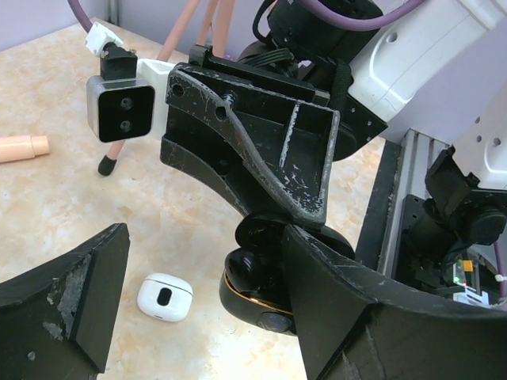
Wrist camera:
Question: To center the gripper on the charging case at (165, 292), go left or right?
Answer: left

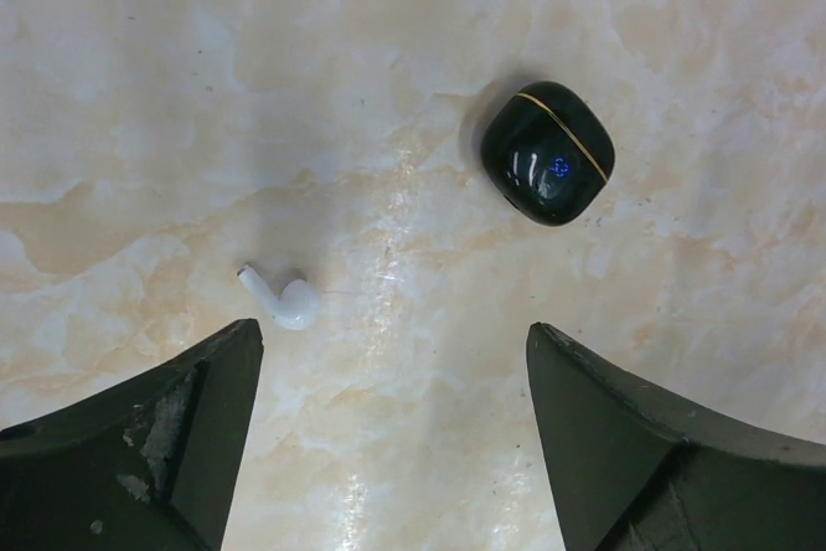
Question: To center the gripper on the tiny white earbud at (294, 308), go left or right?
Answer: left

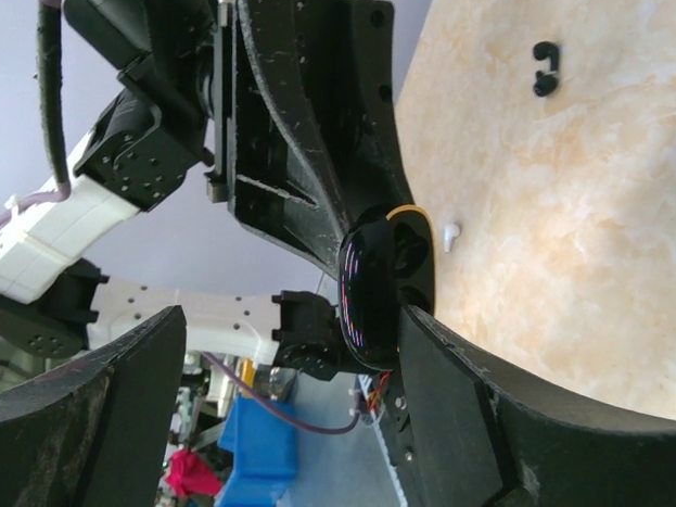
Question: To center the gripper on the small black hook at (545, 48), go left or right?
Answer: right

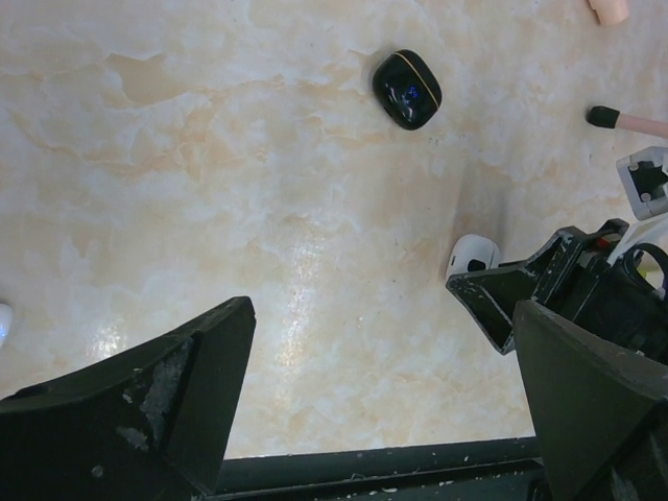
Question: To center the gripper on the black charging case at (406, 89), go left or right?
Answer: right

